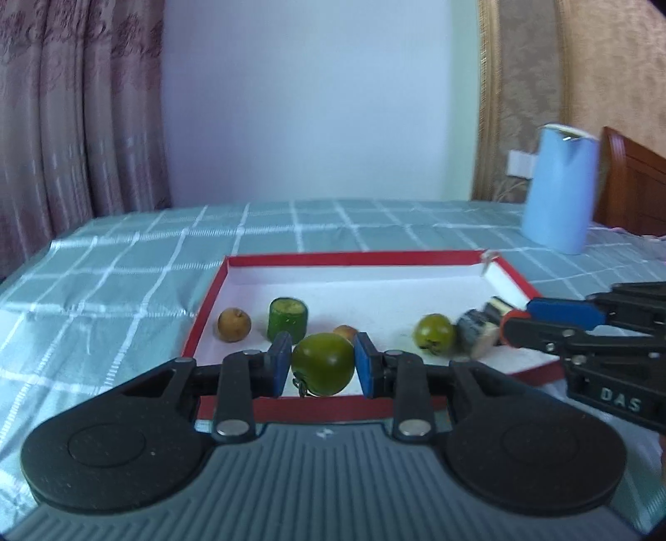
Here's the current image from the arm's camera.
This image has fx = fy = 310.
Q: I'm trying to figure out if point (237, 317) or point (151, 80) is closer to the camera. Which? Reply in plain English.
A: Point (237, 317) is the nearer one.
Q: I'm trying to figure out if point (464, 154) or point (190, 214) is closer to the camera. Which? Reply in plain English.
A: Point (190, 214) is the nearer one.
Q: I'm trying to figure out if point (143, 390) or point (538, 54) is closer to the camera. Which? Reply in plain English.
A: Point (143, 390) is the nearer one.
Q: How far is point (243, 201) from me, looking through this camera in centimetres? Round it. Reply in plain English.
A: Roughly 119 centimeters from the viewpoint.
